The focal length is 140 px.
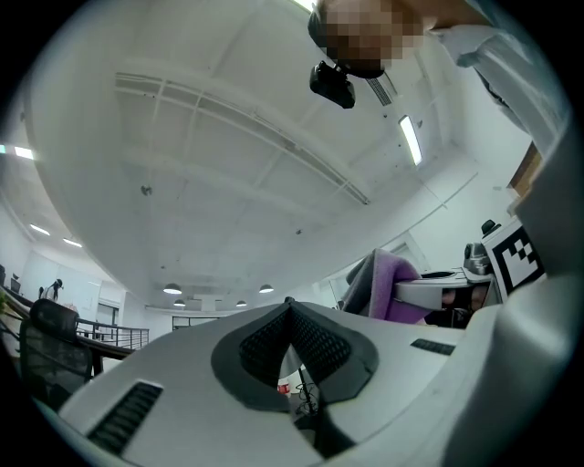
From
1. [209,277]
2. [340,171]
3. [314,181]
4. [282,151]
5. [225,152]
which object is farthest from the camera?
[209,277]

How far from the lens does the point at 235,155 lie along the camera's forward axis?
2066 mm

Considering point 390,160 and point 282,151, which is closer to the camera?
point 282,151

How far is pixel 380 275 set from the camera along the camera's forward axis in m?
0.15

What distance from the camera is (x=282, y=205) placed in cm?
322.5

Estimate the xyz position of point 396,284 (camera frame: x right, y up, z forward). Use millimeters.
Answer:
(134, -67, 148)

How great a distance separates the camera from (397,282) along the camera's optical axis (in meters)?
0.15

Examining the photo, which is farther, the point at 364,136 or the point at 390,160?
the point at 390,160

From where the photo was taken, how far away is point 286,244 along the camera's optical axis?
15.489 ft

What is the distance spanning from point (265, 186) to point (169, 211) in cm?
229.9

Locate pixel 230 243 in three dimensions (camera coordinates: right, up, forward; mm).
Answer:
(-1900, -336, 3937)

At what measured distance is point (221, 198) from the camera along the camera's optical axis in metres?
2.69

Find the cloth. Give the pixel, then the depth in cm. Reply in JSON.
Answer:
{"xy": [388, 288], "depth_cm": 14.7}

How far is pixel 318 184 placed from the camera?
2.99 m

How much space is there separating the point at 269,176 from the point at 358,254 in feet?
9.73

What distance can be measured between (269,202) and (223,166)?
4.057ft

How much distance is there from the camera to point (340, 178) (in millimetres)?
2631

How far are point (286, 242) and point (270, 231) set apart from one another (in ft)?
2.69
